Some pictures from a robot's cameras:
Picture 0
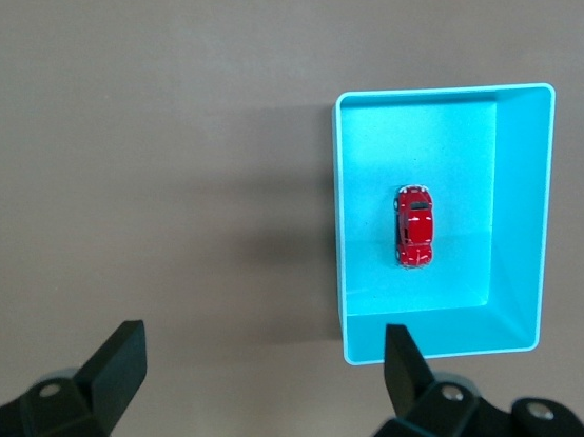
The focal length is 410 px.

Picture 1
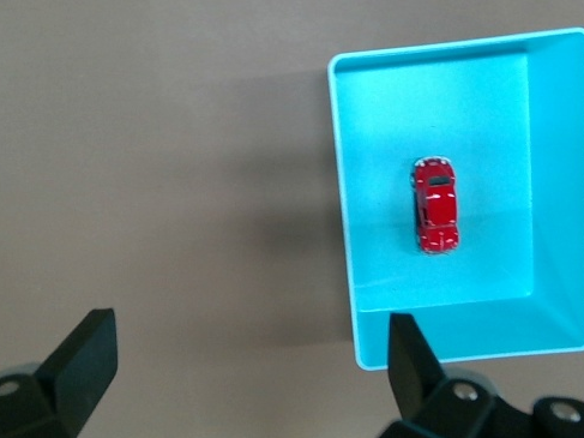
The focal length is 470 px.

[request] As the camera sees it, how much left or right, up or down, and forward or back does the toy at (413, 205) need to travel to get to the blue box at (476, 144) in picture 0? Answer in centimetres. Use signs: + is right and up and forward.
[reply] 9.3, 8.0, 2.6
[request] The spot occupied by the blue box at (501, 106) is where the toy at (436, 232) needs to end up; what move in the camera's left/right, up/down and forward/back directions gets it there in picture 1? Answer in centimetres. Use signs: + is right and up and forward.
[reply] 7.7, 14.1, 0.9
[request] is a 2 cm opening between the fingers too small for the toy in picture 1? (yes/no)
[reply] yes
